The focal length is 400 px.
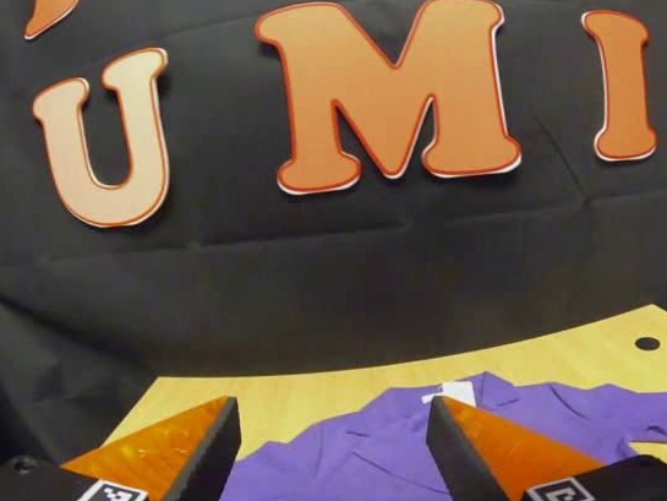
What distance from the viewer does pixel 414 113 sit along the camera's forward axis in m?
0.528

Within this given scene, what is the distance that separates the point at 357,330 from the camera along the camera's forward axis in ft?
2.329

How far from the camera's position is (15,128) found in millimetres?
558

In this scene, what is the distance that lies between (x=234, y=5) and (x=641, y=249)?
0.904 m

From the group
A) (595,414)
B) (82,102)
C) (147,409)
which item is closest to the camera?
(595,414)

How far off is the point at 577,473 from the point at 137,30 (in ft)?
2.477

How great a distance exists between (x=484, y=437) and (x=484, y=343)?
2.255ft

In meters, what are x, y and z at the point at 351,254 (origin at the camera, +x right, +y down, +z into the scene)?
(0.030, 0.007, 0.630)

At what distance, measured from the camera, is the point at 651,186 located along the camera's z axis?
0.558 metres

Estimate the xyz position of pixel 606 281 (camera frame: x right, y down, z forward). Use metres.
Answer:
(0.549, 0.076, 0.649)

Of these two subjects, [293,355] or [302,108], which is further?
[293,355]

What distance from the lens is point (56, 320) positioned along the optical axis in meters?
0.698

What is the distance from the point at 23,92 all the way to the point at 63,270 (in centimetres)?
42.3

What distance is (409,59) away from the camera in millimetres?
500

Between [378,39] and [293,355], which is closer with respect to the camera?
[378,39]

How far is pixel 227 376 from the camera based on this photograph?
2.548 feet

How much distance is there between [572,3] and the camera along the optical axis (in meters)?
0.444

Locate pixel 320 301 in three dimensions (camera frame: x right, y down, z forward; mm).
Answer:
(-23, 102, 677)

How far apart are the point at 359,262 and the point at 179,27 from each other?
1.746ft

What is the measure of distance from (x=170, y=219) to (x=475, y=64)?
22.11 inches

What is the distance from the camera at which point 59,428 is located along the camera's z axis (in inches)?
27.74

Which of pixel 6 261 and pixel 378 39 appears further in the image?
pixel 6 261

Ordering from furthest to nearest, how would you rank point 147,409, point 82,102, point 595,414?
point 147,409 > point 82,102 > point 595,414
